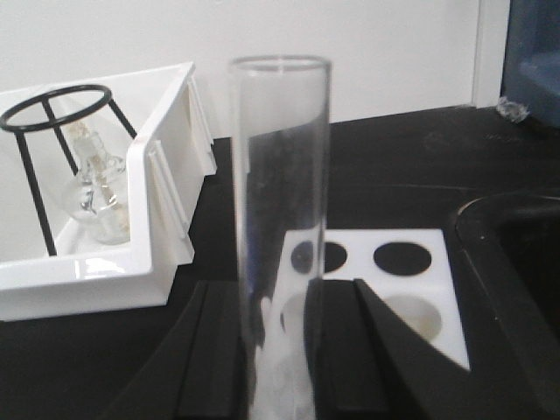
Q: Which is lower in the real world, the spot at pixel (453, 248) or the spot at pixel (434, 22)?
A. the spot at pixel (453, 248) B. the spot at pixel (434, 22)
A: A.
